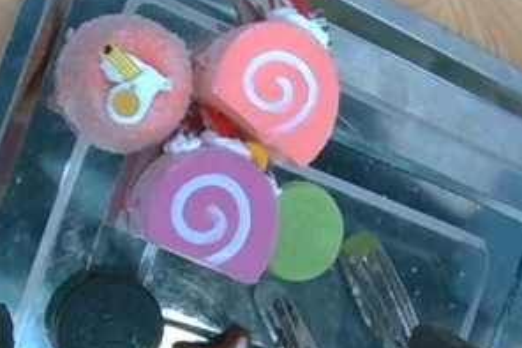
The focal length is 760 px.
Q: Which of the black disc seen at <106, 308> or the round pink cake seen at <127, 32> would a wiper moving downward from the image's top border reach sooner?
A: the round pink cake
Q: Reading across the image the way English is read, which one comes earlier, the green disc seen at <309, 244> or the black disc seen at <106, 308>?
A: the black disc
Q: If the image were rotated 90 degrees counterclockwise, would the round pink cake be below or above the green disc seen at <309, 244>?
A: below
